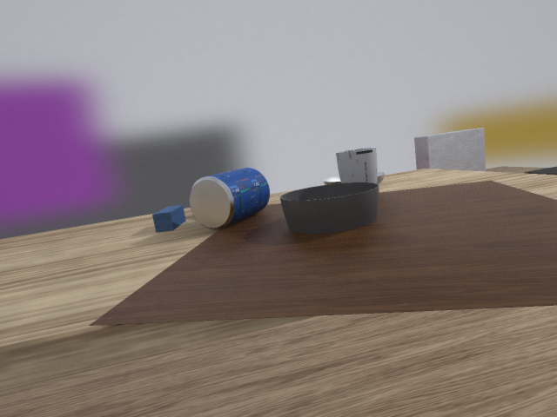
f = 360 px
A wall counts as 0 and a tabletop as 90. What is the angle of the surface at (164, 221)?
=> 0 degrees
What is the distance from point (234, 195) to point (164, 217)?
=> 5 inches
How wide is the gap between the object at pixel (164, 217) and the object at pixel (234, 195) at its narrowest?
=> 2 inches
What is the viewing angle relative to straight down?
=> 80 degrees
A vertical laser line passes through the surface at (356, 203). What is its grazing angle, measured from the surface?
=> 6 degrees
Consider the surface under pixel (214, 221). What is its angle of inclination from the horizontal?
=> 90 degrees
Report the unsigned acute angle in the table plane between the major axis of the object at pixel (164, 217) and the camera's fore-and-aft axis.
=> 2 degrees
